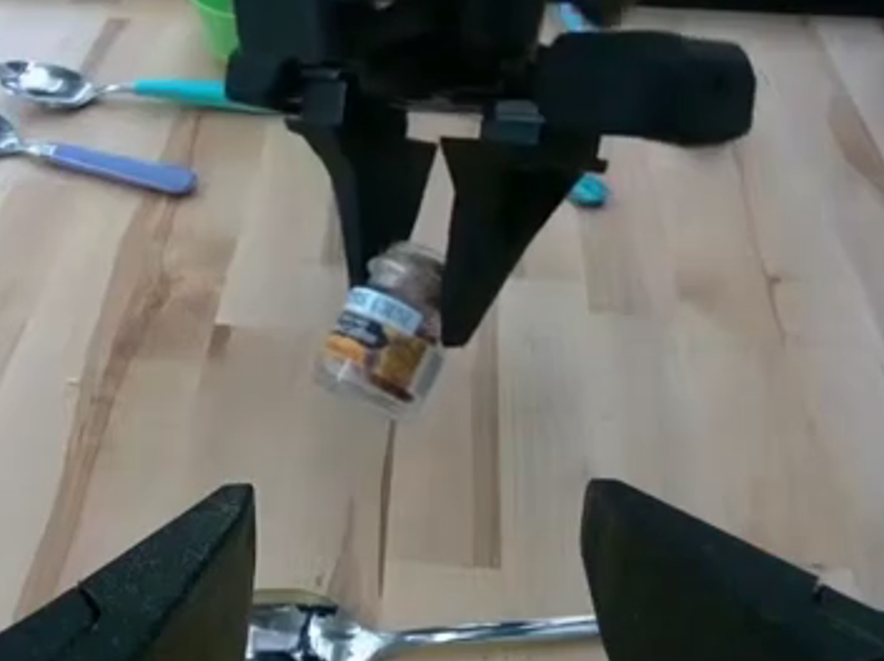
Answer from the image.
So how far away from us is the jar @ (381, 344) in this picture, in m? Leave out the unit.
0.272
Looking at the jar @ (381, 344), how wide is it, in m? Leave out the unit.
0.034
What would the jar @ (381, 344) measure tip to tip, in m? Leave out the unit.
0.056
